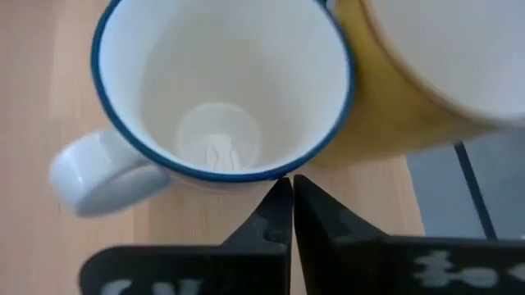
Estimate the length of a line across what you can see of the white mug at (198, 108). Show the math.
Physical size ≈ 8.7 cm
Edge pixels: (103, 108), (349, 108)
Apparent size = 349 - 103 = 246 px
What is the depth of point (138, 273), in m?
0.04
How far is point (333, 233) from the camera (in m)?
0.06
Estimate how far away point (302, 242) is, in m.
0.09
